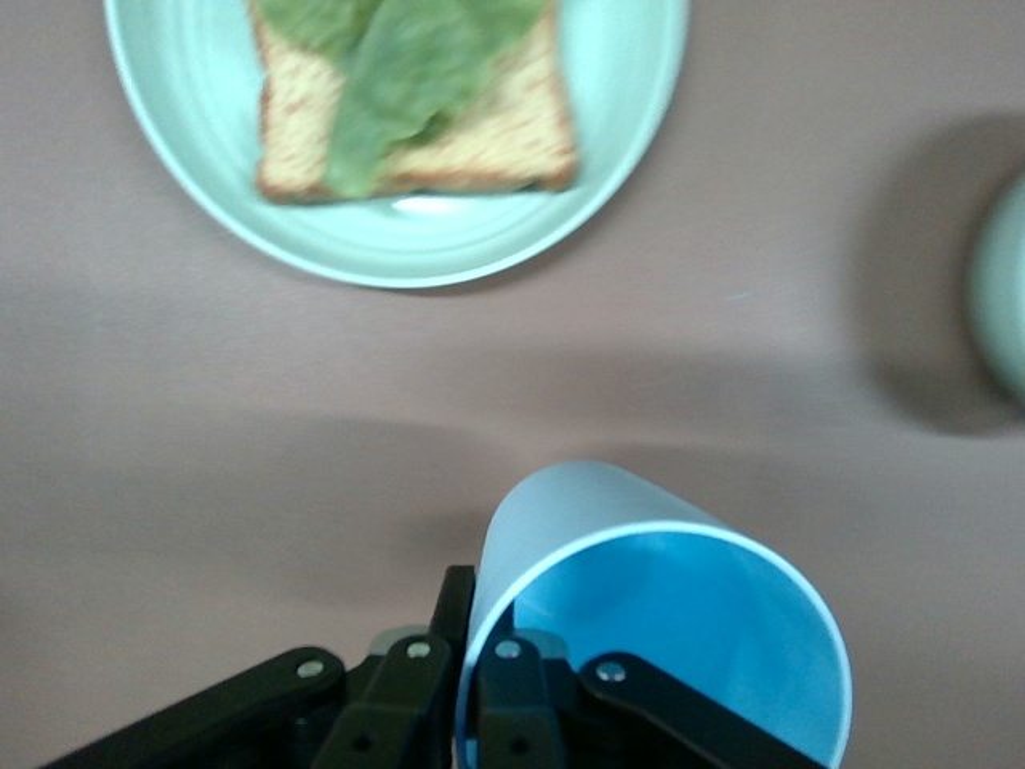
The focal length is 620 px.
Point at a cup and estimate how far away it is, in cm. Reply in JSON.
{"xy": [602, 561], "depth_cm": 20.9}
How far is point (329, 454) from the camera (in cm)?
25.6
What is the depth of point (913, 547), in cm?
27.2
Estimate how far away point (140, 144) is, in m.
0.240
